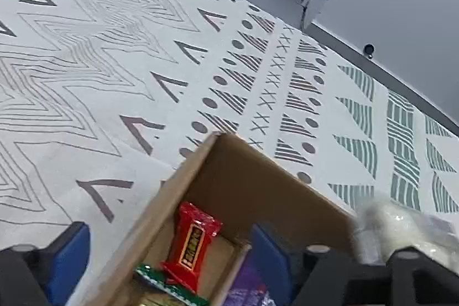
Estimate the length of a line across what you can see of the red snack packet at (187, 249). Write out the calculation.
True size ≈ 5.3 cm
Endpoints: (176, 281), (202, 210)
Size in the image = √((202 - 176)² + (281 - 210)²) = 76 px
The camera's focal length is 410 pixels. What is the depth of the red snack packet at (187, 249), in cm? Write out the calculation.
Distance = focal length · true size / size in the image = 410 · 5.3 / 76 = 28.6 cm
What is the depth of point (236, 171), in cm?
27.8
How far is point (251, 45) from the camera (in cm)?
55.4
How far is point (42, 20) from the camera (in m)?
0.441
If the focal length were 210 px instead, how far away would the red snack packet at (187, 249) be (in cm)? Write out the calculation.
Distance = focal length · true size / size in the image = 210 · 5.3 / 76 = 14.6 cm
